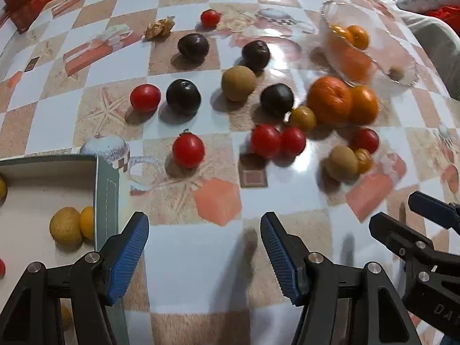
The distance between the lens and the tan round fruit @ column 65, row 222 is 0.111 m.
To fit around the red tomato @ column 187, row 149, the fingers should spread 0.021 m.
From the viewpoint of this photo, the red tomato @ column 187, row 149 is 0.133 m away.
